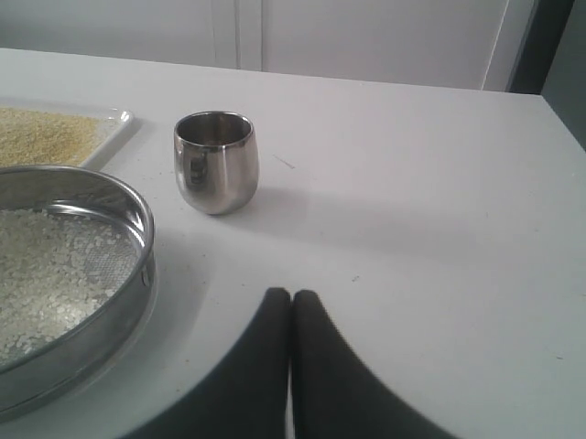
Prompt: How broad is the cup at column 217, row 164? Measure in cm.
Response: 7.5 cm

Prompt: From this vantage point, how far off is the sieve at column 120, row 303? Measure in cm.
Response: 28.8 cm

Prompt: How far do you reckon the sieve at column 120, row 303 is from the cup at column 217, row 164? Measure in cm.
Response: 14.3 cm

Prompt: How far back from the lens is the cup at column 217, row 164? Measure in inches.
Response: 15.1 in

